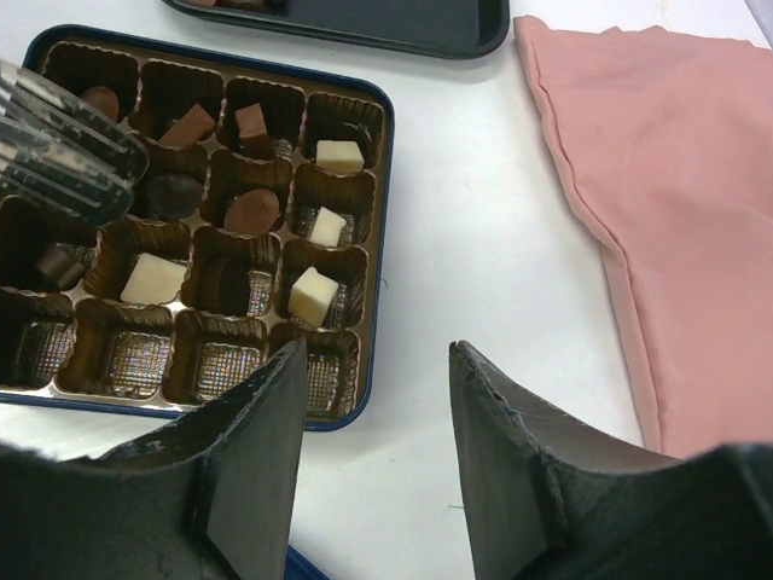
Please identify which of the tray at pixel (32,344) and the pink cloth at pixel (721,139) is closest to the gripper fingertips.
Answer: the tray
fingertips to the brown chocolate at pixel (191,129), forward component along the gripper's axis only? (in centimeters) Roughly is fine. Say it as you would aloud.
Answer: seventeen centimetres
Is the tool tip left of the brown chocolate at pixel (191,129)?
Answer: nope
